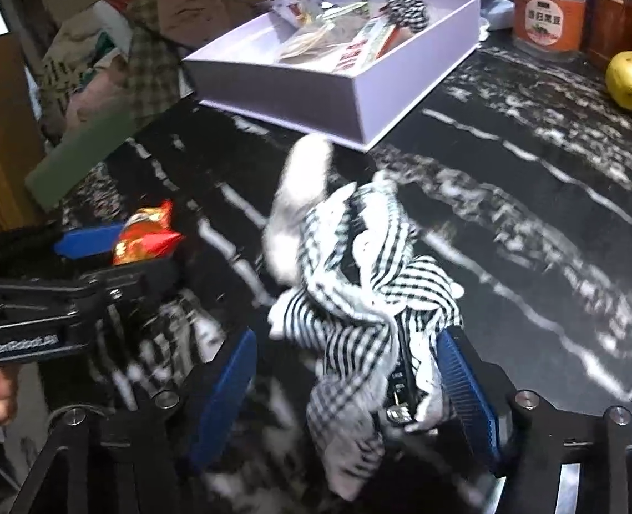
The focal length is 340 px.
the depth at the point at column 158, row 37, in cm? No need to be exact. ~63 cm
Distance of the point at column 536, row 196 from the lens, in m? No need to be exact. ~0.17 m
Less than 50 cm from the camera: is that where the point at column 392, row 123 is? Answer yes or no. yes
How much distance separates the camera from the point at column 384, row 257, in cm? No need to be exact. ~11 cm
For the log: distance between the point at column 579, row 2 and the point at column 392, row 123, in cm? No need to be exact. ~25 cm
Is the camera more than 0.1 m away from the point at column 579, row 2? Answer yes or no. yes
